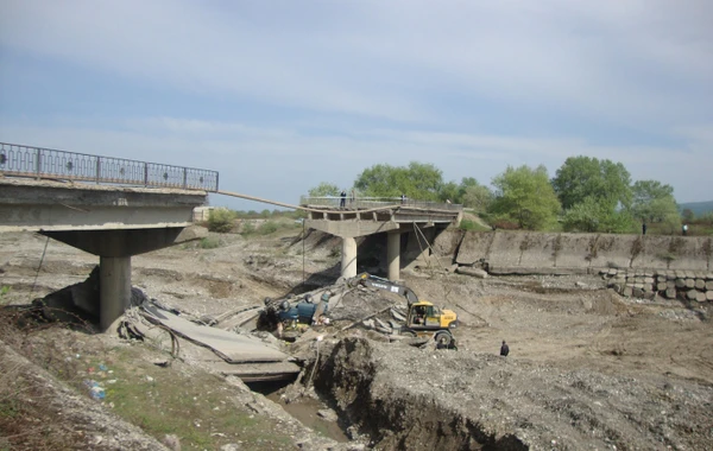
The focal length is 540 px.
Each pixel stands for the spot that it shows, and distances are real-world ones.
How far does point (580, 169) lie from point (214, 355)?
7285 centimetres

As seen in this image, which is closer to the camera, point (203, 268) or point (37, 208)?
point (37, 208)

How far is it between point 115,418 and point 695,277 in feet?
110

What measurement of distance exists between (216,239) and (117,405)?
4196 centimetres

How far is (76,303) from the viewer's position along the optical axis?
1866 centimetres

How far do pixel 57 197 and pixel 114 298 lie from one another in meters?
5.04

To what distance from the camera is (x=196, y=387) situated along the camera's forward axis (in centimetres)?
1298

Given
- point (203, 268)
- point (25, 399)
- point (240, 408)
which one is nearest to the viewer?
point (25, 399)

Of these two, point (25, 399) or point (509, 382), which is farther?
point (509, 382)

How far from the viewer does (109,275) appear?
59.3ft

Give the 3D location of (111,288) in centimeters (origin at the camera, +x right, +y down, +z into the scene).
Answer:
(-815, 211, 1802)

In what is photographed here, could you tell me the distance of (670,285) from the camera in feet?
104

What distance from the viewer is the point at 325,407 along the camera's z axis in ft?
49.3

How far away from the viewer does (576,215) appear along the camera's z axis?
4578 cm

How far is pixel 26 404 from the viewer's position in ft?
23.2

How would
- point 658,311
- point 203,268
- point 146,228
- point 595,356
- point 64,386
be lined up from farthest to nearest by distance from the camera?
point 203,268, point 658,311, point 595,356, point 146,228, point 64,386

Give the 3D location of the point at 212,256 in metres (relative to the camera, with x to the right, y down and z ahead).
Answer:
(-11.96, 2.61, 44.97)

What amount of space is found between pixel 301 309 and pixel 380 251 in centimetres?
2173

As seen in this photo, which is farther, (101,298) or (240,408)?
(101,298)

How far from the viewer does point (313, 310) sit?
2184 cm

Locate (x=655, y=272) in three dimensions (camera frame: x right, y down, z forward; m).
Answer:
(18.21, 2.86, 33.06)

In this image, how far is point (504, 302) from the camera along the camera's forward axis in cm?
3189

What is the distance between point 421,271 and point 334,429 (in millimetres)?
26028
